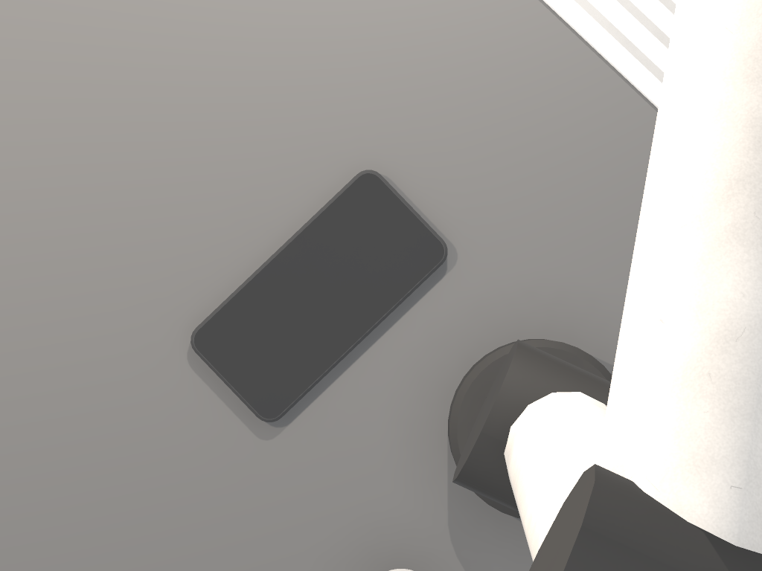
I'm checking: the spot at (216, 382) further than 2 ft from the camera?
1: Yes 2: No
1

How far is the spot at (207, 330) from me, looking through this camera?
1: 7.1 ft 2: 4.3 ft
2

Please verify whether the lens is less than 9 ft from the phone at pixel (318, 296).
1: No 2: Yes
2

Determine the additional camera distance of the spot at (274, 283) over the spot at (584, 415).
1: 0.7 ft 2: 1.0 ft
2

